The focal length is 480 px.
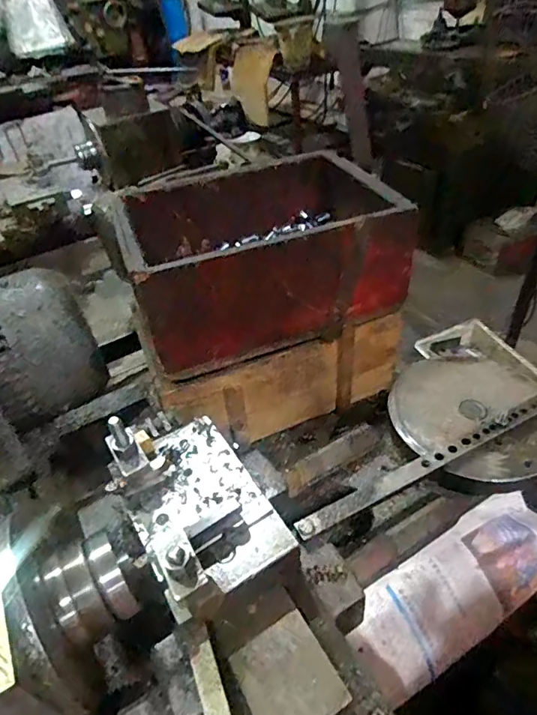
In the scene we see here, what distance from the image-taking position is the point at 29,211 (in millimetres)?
1063

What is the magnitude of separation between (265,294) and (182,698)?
1.337 ft

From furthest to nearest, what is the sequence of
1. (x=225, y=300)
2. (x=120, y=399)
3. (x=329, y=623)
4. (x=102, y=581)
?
1. (x=120, y=399)
2. (x=225, y=300)
3. (x=329, y=623)
4. (x=102, y=581)

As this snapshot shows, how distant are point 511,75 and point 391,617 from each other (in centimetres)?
210.8

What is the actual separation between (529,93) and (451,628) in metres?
2.12

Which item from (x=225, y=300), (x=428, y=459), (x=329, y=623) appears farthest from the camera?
(x=225, y=300)

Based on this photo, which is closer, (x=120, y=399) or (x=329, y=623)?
(x=329, y=623)

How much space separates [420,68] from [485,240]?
0.95 m

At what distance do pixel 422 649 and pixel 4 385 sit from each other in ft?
1.77

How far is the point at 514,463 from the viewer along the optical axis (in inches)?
20.25

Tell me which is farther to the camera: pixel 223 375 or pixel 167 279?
pixel 223 375

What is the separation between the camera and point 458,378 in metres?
0.61

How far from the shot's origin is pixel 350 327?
26.11 inches

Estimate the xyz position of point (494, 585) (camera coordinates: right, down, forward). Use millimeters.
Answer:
(253, 256, 543)

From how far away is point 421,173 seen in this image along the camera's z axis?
2479mm

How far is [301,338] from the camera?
2.119ft

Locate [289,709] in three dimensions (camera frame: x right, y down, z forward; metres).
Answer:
(0.016, 0.258, 0.355)

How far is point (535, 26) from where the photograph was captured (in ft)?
5.35

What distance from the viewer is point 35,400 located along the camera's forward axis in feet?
1.90

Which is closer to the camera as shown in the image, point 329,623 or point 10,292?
point 329,623

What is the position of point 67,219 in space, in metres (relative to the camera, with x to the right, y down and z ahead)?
(-0.472, -0.324, 1.141)

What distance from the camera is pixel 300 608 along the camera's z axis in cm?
40.9

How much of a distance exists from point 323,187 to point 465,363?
0.37 meters
